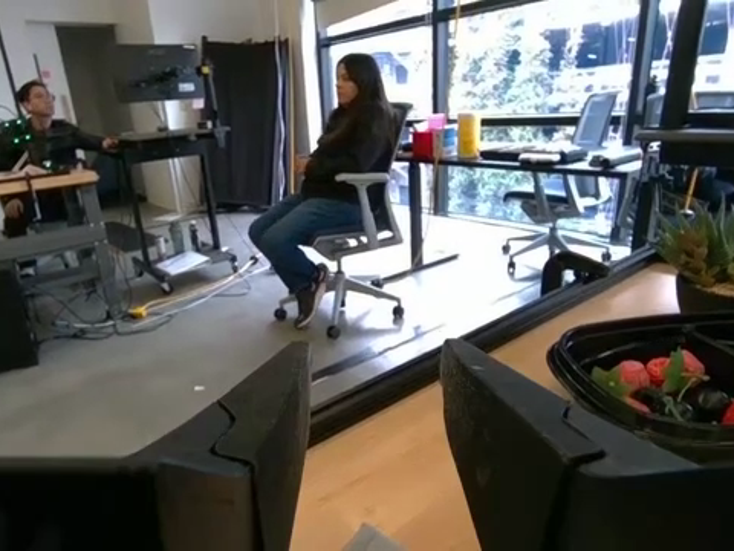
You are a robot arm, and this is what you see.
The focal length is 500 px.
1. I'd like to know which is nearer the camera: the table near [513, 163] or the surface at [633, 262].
The surface at [633, 262].
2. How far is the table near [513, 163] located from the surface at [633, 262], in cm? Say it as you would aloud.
One hundred sixty centimetres.
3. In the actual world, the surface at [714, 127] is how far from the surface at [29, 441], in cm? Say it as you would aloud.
Two hundred twenty-three centimetres.
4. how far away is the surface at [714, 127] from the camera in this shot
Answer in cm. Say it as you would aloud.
One hundred one centimetres.
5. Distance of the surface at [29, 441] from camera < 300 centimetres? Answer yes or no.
Yes.
